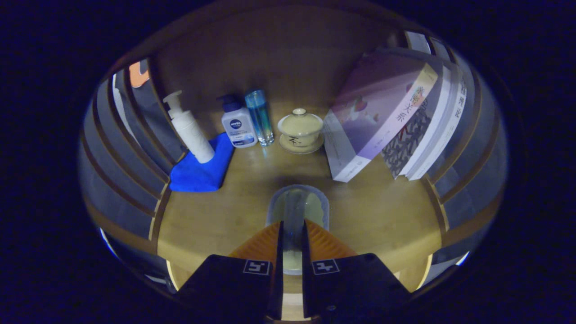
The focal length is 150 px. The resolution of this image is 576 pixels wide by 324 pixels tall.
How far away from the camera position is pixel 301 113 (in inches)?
9.41

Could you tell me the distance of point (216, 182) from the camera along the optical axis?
0.232 meters

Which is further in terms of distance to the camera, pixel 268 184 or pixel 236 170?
pixel 236 170

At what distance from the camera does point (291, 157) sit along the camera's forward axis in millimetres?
273

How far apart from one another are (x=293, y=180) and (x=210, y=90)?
10.24 inches

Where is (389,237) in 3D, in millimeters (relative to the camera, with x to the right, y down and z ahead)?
(140, 121, 146)

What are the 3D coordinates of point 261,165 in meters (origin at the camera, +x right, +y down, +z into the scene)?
(-0.057, 0.004, 0.265)

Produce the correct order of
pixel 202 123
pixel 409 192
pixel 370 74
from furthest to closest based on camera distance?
pixel 202 123 → pixel 409 192 → pixel 370 74

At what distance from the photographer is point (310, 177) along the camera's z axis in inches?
9.34

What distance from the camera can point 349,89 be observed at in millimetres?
207

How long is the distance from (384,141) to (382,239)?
15.6cm

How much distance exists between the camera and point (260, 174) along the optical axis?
25.1 centimetres

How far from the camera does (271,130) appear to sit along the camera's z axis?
28.6 centimetres

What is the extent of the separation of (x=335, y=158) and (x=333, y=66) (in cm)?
19.2

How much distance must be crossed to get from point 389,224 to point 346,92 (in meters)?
0.262

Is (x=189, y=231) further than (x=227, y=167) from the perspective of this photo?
No

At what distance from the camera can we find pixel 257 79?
0.705 feet

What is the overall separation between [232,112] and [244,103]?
0.110 feet

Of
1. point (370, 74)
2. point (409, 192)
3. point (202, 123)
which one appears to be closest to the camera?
point (370, 74)

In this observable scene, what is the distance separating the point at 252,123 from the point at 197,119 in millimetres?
147

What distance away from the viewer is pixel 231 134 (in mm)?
271

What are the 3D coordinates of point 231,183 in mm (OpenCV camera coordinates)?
(-109, 39, 241)
